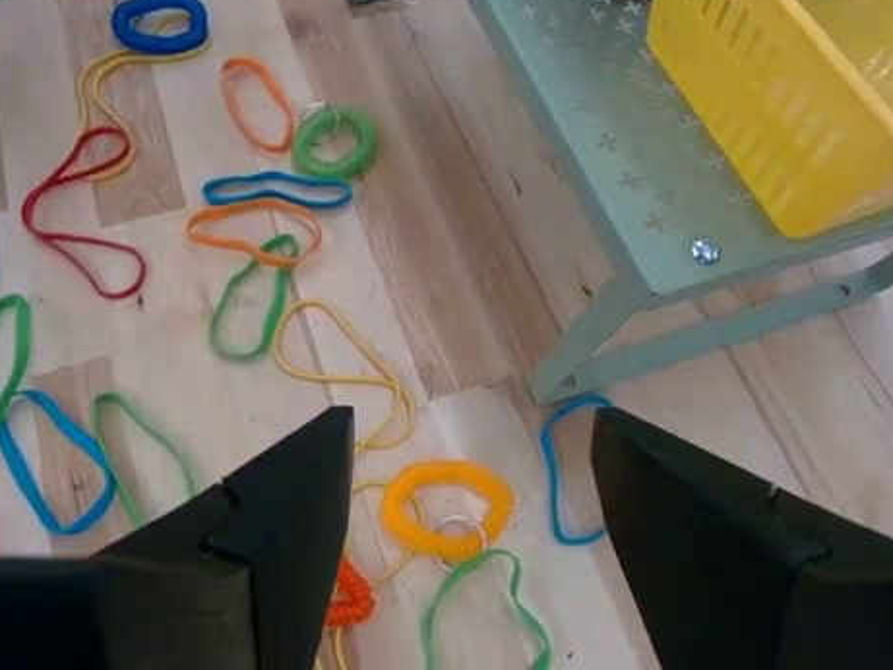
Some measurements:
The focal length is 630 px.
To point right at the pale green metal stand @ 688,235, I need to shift seven centimetres to the right and one centimetre up.
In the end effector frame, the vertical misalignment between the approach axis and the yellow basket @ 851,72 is six centimetres up.
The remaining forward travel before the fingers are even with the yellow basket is six centimetres.
